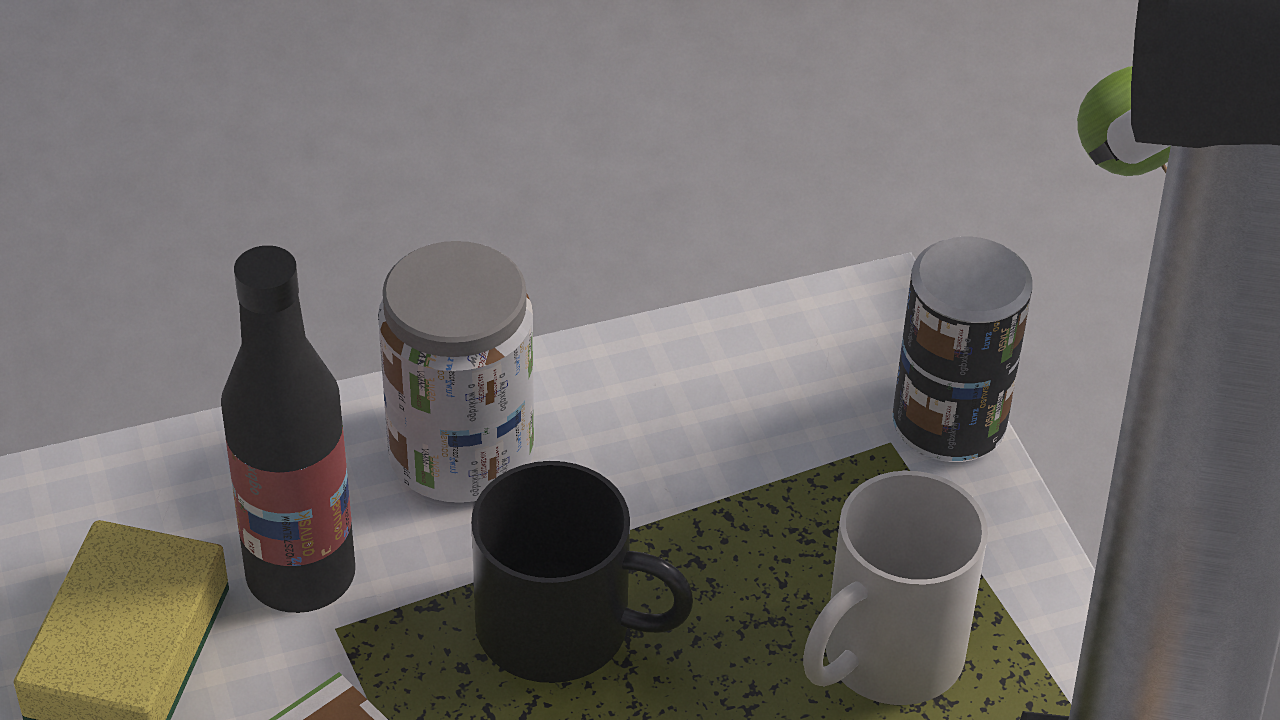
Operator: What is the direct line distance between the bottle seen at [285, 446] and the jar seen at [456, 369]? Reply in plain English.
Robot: Straight-line distance, the bottle seen at [285, 446] to the jar seen at [456, 369]: 0.11 meters.
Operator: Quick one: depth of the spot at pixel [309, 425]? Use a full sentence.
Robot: The camera is separated from the spot at pixel [309, 425] by 1.30 meters.
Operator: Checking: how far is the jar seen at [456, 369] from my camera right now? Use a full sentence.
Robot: Along the camera's viewing axis, the jar seen at [456, 369] is 1.37 meters out.
